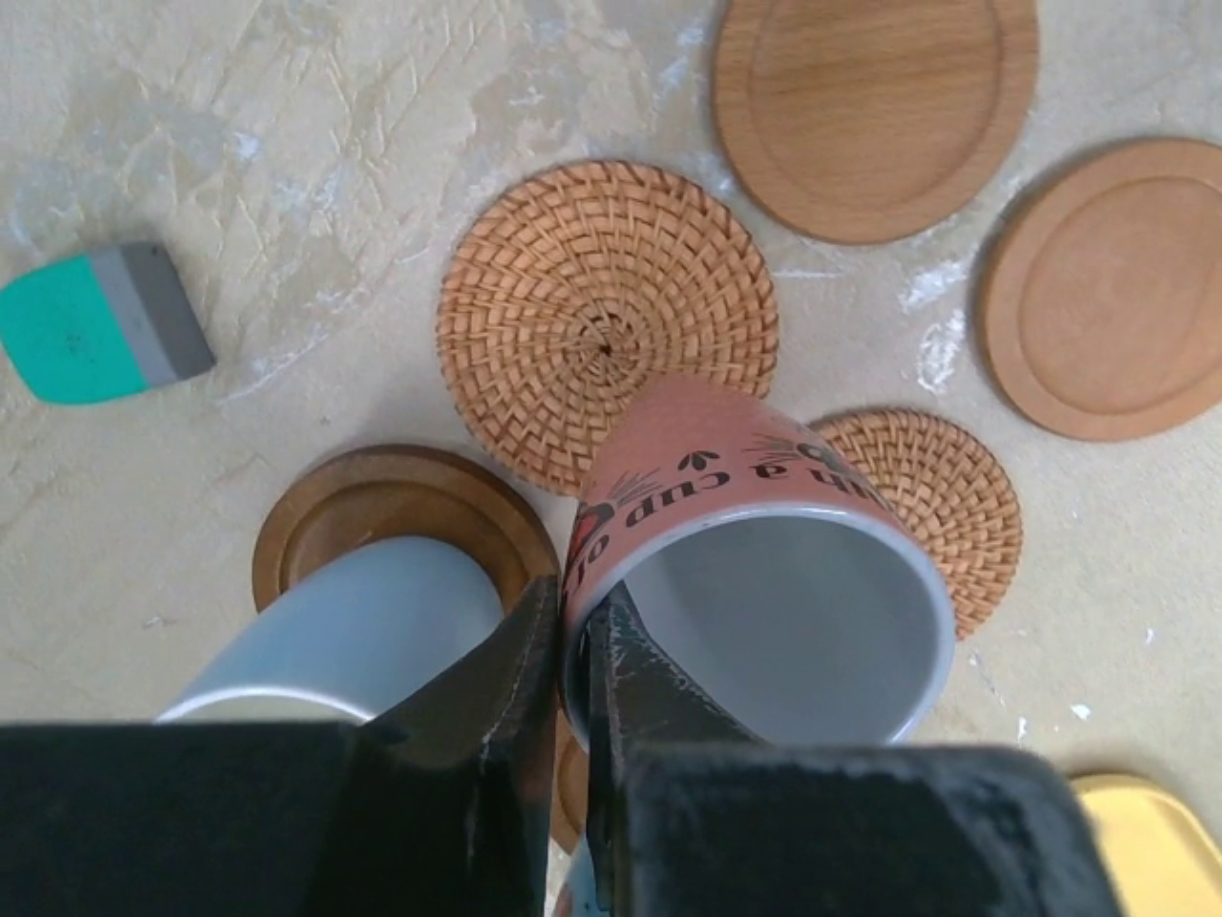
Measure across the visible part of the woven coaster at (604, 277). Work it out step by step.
Physical size: about 10.4 cm
Edge pixels: (451, 389), (748, 234)
Size in pixels = sqrt((748 - 451)^2 + (389 - 234)^2) = 335 px
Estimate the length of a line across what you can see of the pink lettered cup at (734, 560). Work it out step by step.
Physical size: about 6.1 cm
Edge pixels: (568, 560), (930, 560)
Size in pixels = 930 - 568 = 362 px
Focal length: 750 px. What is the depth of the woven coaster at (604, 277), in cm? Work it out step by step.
Distance = focal length * physical size / size in pixels = 750 * 10.4 / 335 = 23.3 cm
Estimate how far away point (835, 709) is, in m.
0.142
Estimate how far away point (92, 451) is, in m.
0.259
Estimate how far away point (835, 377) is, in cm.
24.0
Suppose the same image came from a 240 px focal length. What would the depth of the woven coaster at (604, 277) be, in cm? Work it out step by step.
Distance = focal length * physical size / size in pixels = 240 * 10.4 / 335 = 7.5 cm
